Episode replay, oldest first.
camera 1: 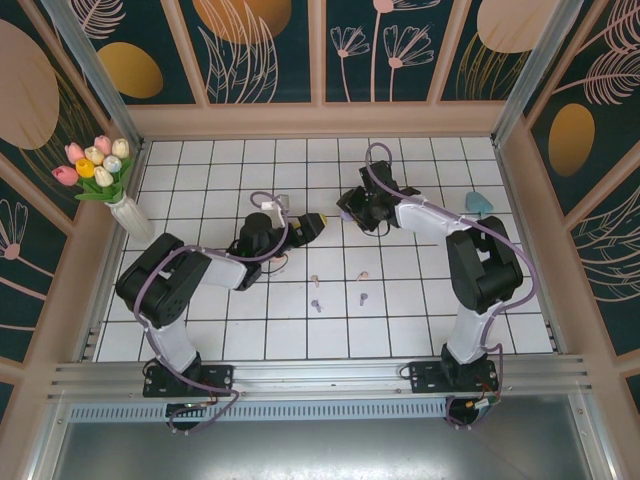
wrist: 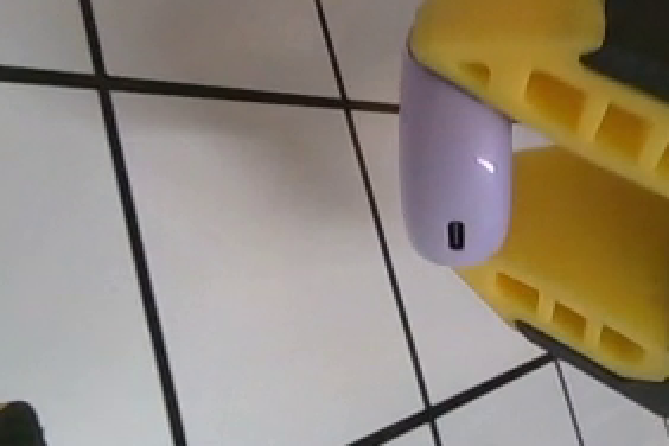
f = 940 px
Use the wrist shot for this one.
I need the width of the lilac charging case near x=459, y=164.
about 19 millimeters
